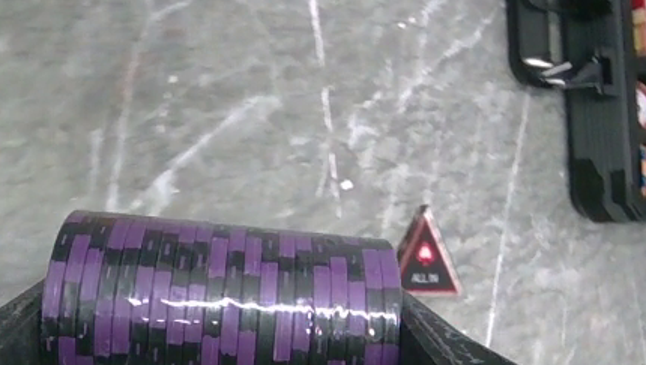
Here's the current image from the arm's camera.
Q: What is the Euclidean distance between the spot at (389, 125) and the spot at (29, 355)? In inches, please.
A: around 14.1 inches
Q: Next: the spot at (29, 355) or the spot at (377, 217), which is closer to the camera?
A: the spot at (29, 355)
Q: Estimate how far from the lens the spot at (329, 320) is. In inches, please.
A: around 4.5 inches
Q: What's the depth to the spot at (436, 352)? In inches, please.
A: around 3.9 inches
